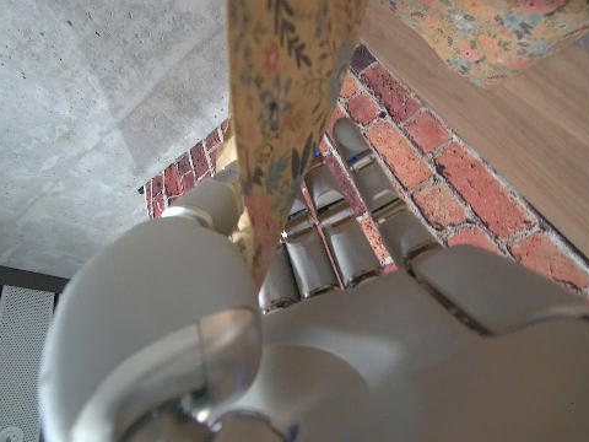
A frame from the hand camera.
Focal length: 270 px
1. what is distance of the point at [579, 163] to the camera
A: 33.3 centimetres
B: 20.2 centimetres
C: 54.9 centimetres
A: 33.3 centimetres
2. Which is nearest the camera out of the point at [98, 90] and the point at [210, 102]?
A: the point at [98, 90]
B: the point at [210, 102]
A: the point at [98, 90]
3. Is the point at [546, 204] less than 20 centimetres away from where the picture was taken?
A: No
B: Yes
A: No
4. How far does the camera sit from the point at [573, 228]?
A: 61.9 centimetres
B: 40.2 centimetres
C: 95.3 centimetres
B: 40.2 centimetres
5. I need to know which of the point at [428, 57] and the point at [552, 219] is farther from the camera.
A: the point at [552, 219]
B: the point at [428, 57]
B: the point at [428, 57]
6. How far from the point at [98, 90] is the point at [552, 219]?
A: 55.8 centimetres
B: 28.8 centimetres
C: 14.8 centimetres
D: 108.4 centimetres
D: 108.4 centimetres
